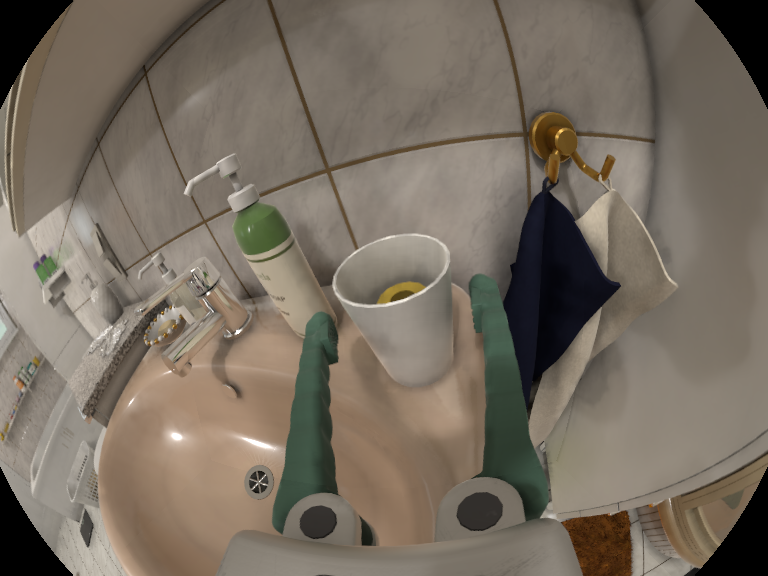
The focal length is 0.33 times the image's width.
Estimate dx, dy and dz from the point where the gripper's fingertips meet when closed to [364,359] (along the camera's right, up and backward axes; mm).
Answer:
(-29, -49, -48)

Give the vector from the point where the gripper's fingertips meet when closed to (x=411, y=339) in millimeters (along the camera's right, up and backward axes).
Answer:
(4, -14, 31)

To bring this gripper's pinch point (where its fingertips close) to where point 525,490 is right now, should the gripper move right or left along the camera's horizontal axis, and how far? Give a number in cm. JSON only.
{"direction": "right", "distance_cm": 1.8}

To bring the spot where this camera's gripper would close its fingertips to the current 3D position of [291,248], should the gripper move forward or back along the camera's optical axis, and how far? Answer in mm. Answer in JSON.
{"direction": "forward", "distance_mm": 21}

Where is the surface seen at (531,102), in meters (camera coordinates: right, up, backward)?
(0.137, 0.172, -0.165)

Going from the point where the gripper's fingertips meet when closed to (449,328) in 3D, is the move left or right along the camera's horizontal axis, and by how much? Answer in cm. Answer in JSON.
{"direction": "right", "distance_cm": 3.0}

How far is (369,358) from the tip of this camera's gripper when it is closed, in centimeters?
7.2

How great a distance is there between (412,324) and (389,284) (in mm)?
68

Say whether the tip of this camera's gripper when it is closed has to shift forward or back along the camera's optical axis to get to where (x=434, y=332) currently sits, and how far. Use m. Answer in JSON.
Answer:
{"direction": "back", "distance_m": 0.027}

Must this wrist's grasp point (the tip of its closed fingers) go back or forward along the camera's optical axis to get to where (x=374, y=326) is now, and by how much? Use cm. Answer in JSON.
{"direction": "back", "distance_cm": 3.6}

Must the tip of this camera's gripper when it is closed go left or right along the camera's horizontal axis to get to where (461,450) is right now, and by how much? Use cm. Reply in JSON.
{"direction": "right", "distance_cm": 3.8}

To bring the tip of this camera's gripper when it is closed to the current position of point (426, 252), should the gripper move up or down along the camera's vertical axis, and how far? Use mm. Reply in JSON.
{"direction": "up", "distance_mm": 39}

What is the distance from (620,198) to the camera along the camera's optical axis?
15.6 centimetres

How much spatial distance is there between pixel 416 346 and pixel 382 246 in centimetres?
7.5

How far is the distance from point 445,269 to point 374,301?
7.8 centimetres

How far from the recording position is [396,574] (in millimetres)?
19

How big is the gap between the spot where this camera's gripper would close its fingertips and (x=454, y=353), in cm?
6.6

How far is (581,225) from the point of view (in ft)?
0.575

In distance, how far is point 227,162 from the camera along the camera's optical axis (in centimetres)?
15.5

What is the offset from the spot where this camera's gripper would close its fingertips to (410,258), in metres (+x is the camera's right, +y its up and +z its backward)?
(0.007, 0.036, -0.010)
